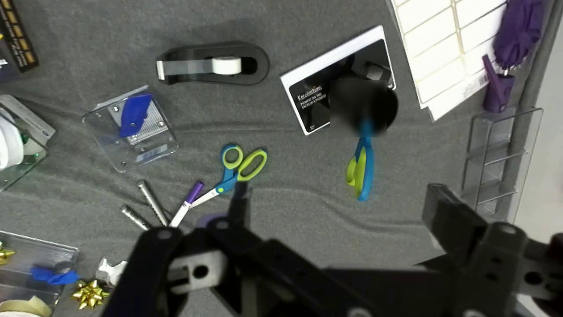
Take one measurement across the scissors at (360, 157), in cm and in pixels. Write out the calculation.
Actual size ≈ 11.9 cm
Endpoints: (359, 200), (361, 126)
Size in the image = √((361 − 359)² + (200 − 126)²) = 74 px
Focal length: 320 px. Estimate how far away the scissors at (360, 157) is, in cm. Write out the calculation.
Depth = focal length × actual size / size in the image = 320 × 11.9 / 74 = 51.5 cm
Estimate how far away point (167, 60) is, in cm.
45.9
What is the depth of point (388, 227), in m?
0.820
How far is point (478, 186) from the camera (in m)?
0.845
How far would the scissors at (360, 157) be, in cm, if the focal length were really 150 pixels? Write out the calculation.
Depth = focal length × actual size / size in the image = 150 × 11.9 / 74 = 24.1 cm
